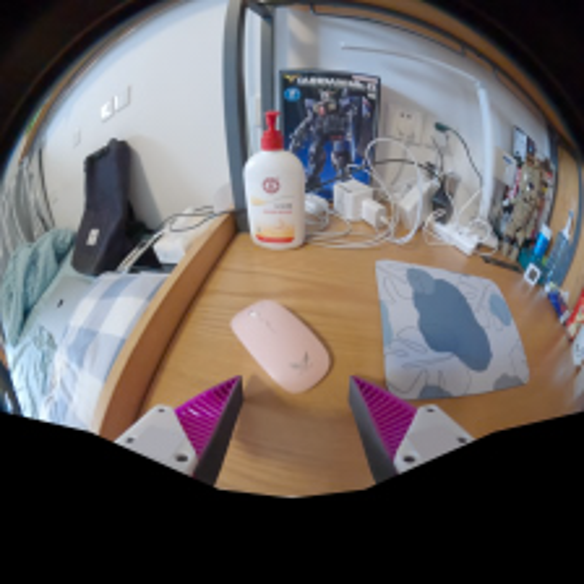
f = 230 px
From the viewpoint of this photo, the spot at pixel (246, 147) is 11.4 inches away.
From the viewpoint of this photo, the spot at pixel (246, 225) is 14.9 inches away.
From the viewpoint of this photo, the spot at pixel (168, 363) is 8.6 inches away.
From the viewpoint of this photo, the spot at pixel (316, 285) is 11.7 inches away.
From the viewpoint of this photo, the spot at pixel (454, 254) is 13.9 inches away.
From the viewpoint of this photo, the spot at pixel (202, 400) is 4.4 inches away.
